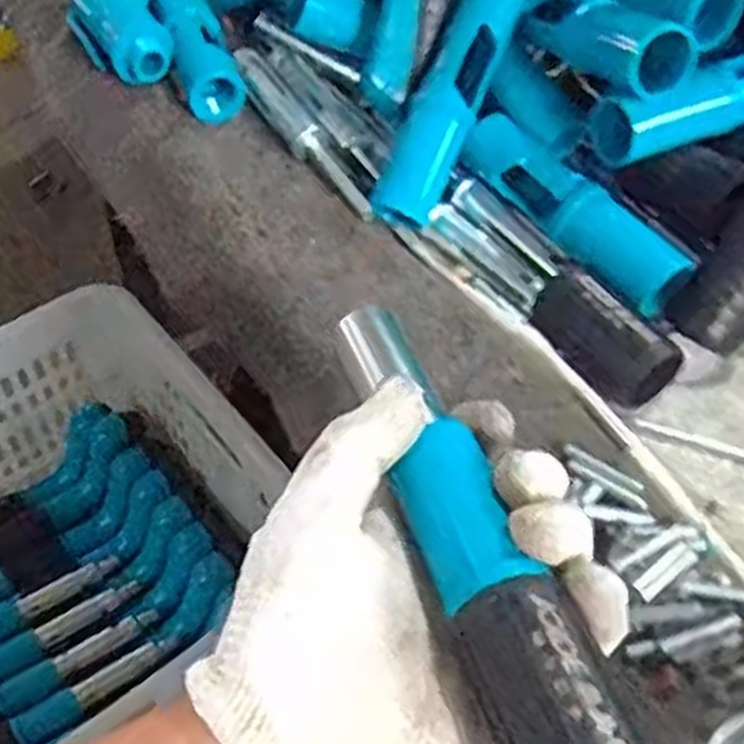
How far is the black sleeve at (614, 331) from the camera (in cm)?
40.4
